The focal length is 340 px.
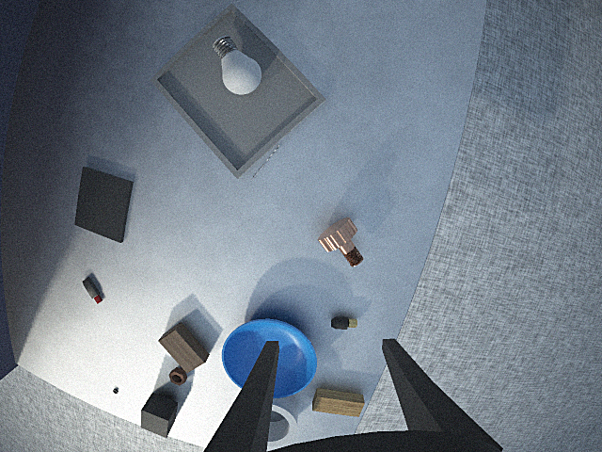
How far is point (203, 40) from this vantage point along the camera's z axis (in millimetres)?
393

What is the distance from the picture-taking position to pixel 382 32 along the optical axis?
1.267 feet

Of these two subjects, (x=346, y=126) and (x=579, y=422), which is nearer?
(x=346, y=126)

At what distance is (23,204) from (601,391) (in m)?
2.564

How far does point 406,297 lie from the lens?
45.7 cm

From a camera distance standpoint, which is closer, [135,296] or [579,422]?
[135,296]

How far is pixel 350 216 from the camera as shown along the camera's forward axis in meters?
0.437

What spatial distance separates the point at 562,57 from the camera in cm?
93.5

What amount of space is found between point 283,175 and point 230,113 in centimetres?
10.6

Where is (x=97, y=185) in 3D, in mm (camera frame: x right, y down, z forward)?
(-298, -60, 432)

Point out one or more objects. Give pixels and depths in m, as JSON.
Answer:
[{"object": "bowl", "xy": [291, 356], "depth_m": 0.478}, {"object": "bolt", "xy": [341, 240], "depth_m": 0.396}, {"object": "block", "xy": [183, 347], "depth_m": 0.458}, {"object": "bulb", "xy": [237, 67], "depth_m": 0.356}, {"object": "tray", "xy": [227, 112], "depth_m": 0.412}, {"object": "plug", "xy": [343, 323], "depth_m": 0.450}]

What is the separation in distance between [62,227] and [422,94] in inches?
22.65

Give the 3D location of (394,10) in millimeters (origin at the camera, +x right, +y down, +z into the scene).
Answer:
(124, -288, 379)

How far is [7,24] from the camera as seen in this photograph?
332 mm

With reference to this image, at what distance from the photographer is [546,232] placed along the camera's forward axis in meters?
1.078

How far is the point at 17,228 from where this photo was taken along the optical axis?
46.0 centimetres

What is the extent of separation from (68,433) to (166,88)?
2.097 metres
